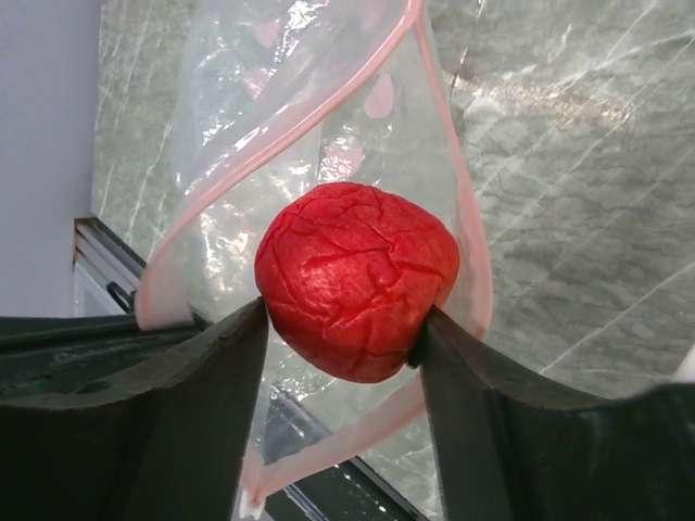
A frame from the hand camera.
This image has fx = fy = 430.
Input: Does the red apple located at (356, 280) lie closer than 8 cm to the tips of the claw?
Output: Yes
